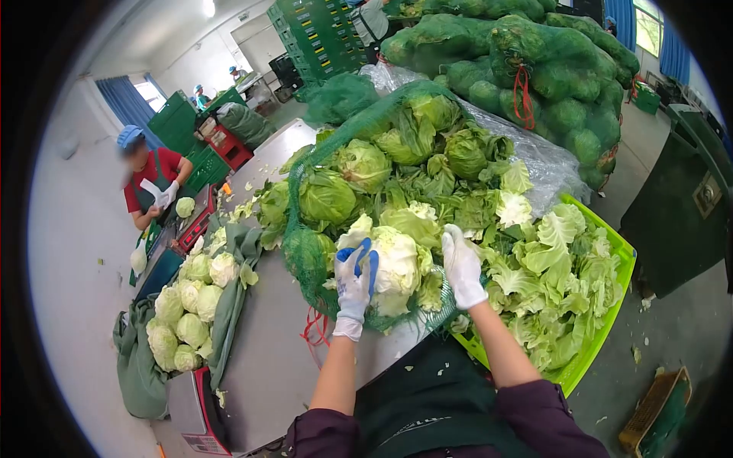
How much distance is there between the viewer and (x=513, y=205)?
54.8cm

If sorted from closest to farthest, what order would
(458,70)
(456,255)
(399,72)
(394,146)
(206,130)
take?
1. (456,255)
2. (394,146)
3. (458,70)
4. (399,72)
5. (206,130)

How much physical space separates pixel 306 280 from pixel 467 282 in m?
0.314

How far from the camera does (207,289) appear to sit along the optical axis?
598 mm

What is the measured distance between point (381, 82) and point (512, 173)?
0.966 m

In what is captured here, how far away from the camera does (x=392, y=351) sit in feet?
1.597

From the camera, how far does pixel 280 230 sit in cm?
63.0

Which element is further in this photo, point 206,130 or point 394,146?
point 206,130

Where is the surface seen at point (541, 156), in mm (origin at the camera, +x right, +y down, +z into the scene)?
(487, -267, 592)

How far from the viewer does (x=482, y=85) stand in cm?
69.2

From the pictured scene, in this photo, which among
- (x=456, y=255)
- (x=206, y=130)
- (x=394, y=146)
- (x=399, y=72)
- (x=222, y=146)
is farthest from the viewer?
(x=222, y=146)

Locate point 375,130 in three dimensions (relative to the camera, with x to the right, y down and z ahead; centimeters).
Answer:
(-3.6, -34.2, 67.0)

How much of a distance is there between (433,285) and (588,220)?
58.6 cm

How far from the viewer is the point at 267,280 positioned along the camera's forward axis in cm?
71.8

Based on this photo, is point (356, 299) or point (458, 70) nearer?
point (356, 299)

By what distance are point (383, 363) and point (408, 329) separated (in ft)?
0.323

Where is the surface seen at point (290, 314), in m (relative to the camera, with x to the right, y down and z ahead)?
(-0.334, 0.252, 0.731)

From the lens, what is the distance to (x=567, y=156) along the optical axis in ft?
1.849

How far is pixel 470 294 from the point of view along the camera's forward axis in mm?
380

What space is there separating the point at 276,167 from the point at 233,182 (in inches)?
13.00

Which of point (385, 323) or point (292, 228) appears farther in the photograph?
point (292, 228)

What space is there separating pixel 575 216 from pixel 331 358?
712 mm

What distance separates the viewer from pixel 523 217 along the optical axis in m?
0.529
